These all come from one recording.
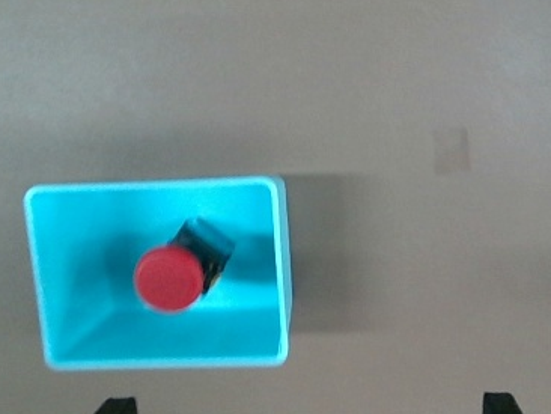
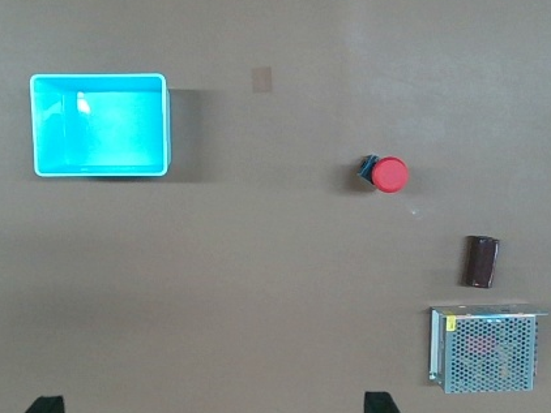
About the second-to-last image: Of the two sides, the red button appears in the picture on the left.
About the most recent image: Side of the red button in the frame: right.
